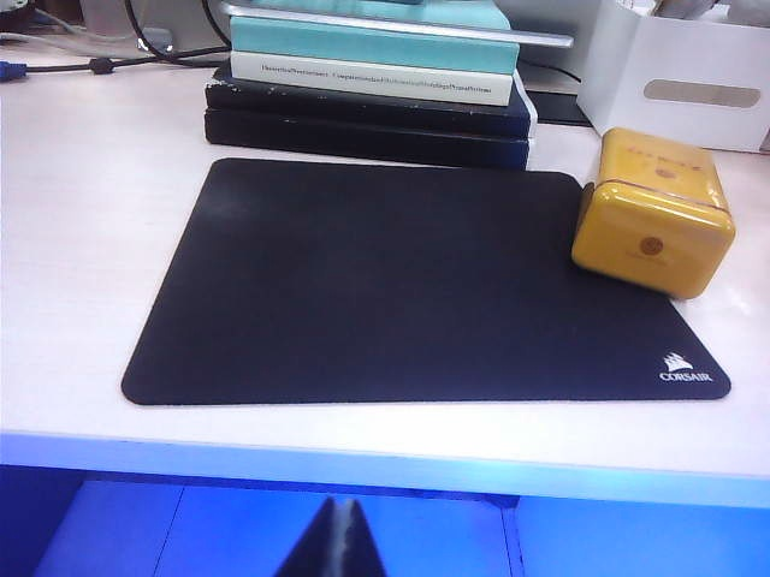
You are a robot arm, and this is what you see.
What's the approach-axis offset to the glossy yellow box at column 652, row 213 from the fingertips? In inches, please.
9.8 inches ahead.
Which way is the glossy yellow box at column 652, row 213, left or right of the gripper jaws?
Right, judging by the image.
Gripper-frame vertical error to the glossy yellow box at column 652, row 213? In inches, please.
You'd move 1.6 inches down.
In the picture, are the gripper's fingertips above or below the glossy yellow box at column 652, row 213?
In the picture, the gripper's fingertips are below the glossy yellow box at column 652, row 213.
